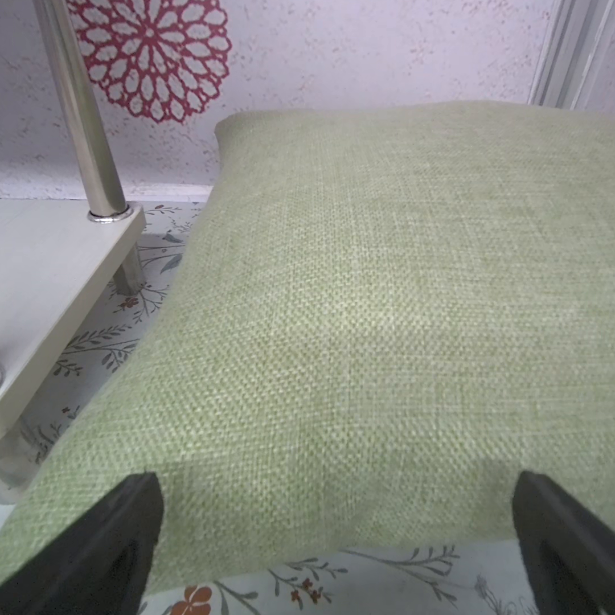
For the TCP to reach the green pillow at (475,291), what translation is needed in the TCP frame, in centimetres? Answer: Head 4.8 centimeters to the right, 2.4 centimeters up and 5.8 centimeters forward.
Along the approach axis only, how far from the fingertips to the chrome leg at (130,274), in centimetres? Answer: Looks like 22.2 centimeters.
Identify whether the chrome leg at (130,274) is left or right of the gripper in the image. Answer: Left, no doubt.
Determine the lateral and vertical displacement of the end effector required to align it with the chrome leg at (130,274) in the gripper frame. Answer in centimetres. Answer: To line the gripper up with the chrome leg at (130,274) in its own frame, it should move 17.2 centimeters to the left and 4.9 centimeters down.
